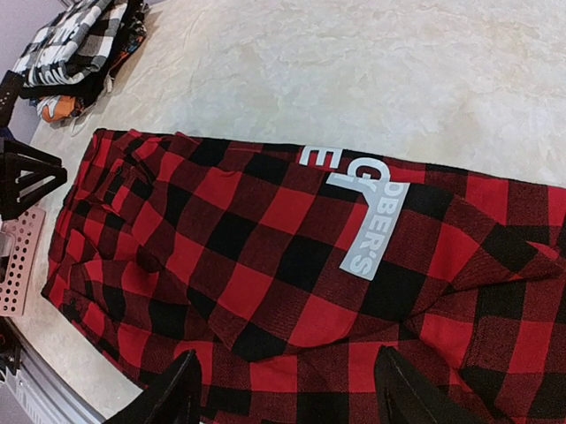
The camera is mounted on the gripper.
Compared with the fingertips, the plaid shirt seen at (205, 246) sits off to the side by 71 millimeters to the left.
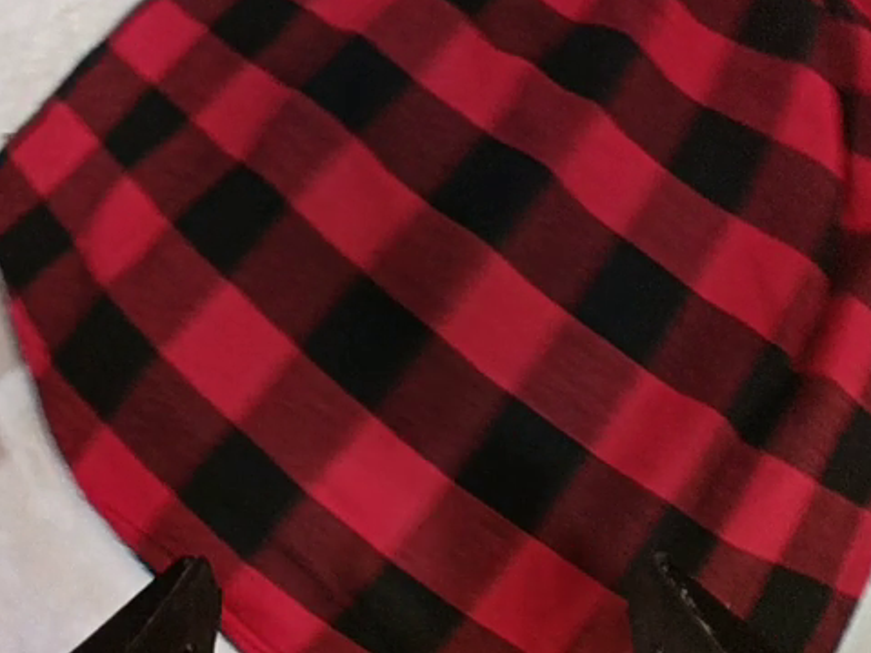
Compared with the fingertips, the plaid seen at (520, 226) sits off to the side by 40 millimeters to the right.
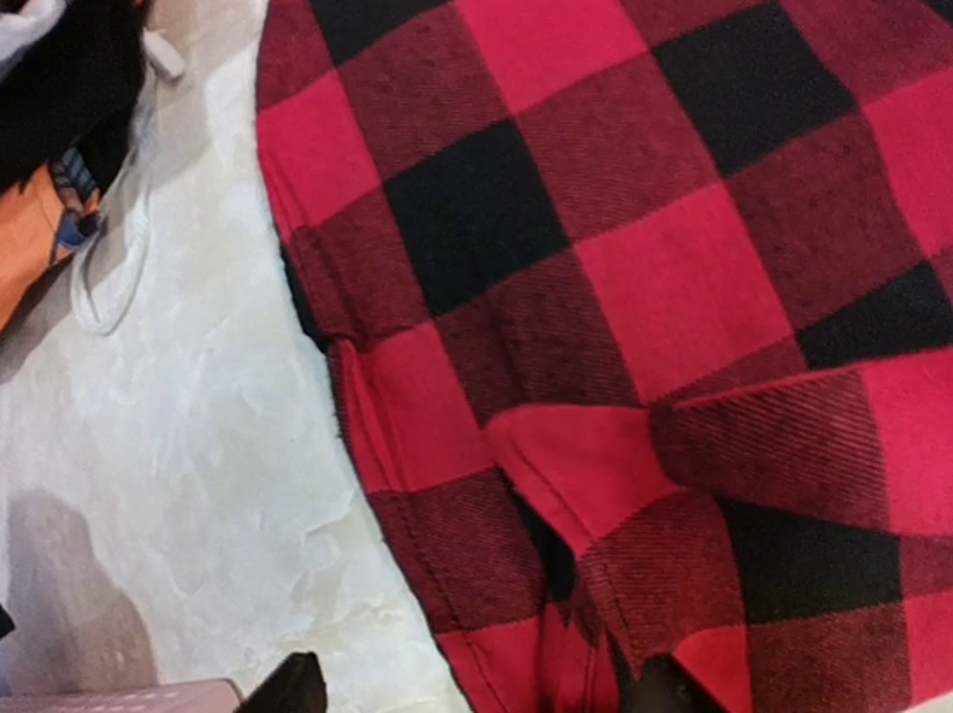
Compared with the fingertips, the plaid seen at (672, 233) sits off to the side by 44 millimeters to the right.
